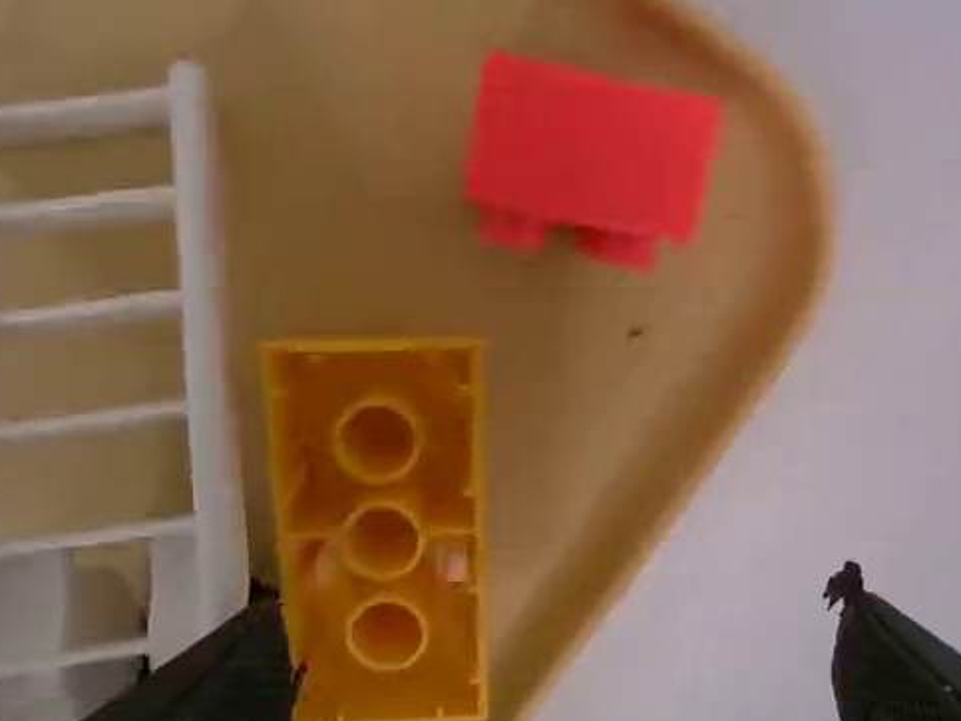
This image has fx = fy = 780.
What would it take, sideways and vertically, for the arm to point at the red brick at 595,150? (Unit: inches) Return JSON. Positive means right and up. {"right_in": 0.2, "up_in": 2.0}
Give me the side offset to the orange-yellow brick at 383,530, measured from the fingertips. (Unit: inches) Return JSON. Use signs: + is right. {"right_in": -1.1}
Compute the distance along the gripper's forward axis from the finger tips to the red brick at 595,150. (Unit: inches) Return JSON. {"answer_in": 1.4}
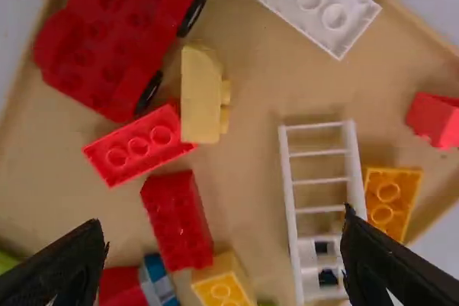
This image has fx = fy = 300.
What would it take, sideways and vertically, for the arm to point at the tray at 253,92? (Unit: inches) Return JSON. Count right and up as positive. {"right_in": 0.7, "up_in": 0.4}
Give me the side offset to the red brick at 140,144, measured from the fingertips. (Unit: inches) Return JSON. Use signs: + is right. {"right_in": -1.9}
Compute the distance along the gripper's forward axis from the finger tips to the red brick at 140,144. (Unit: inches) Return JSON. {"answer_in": 3.4}
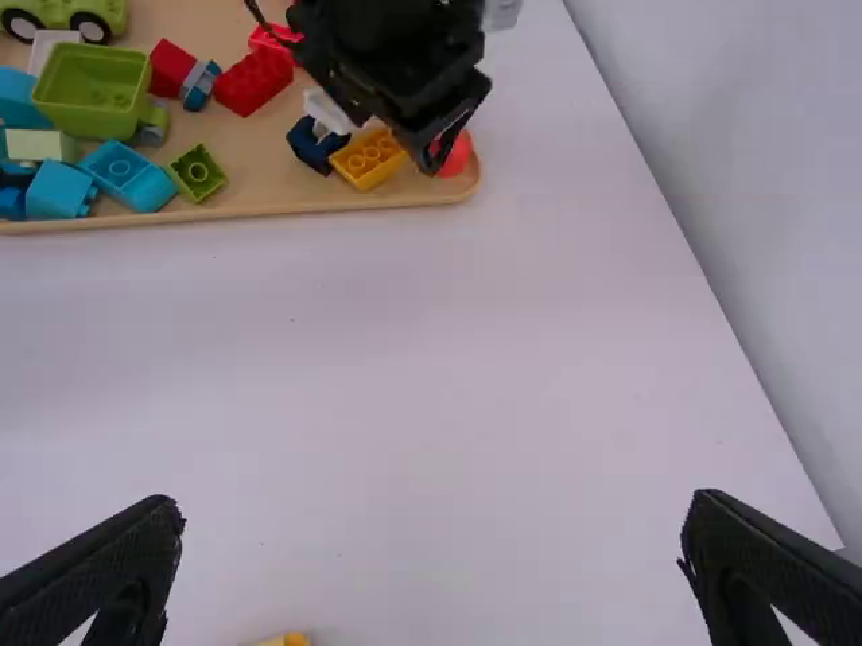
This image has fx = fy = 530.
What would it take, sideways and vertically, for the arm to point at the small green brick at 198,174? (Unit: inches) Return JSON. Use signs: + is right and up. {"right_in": -6.9, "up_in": 0.2}
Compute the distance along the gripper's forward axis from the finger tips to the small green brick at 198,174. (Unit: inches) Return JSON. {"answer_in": 13.0}
